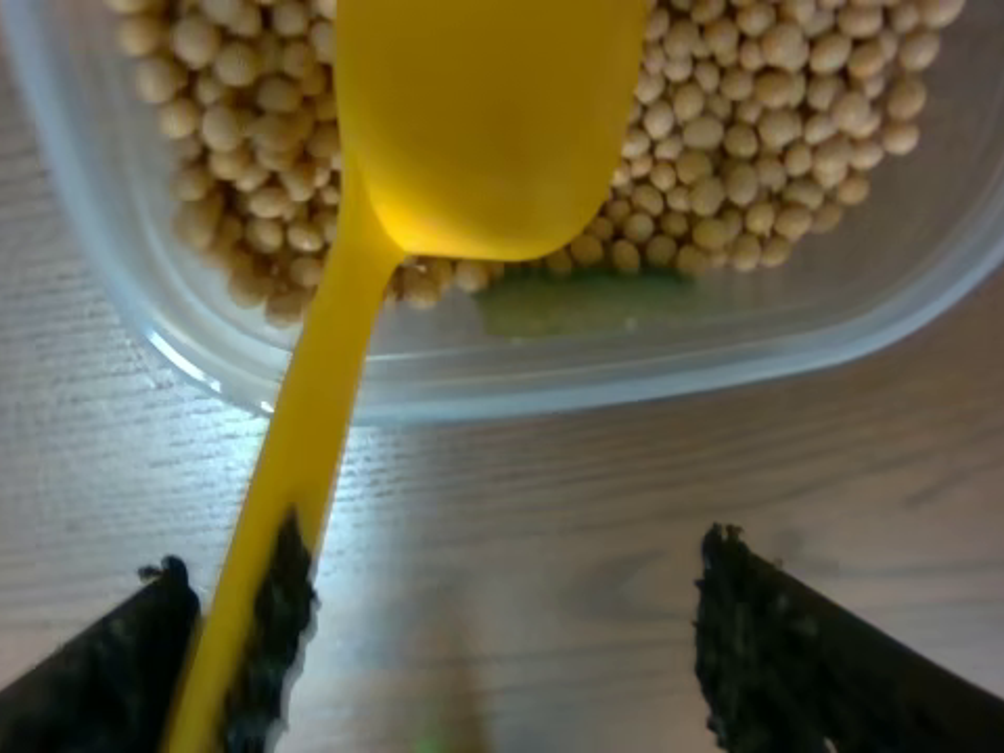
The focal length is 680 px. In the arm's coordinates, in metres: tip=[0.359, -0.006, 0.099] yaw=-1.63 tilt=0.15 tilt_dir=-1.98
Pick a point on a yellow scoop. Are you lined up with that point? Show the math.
Yellow scoop: at (482, 82)
Where the gripper would land: (378, 317)
Error right in the image ≈ 0.011 m
Error up in the image ≈ 0.068 m
Image right, in the arm's axes = (cos(yaw), sin(yaw)) = (cos(-1.63), sin(-1.63)) = (-0.059, -0.998)
Image up, in the arm's axes = (-sin(yaw), cos(yaw)) = (0.998, -0.059)
Move = error right * image right + error up * image up = 0.011 * (-0.059, -0.998) + 0.068 * (0.998, -0.059) = (0.067, -0.015) m
Target = tip + move = (0.359, -0.006) + (0.067, -0.015) = (0.426, -0.021) m
Length of the move = sqrt(0.067^2 + (-0.015)^2) = 0.069 m
Lined up (within 0.02 m)? 0.069 >= 0.02, so no
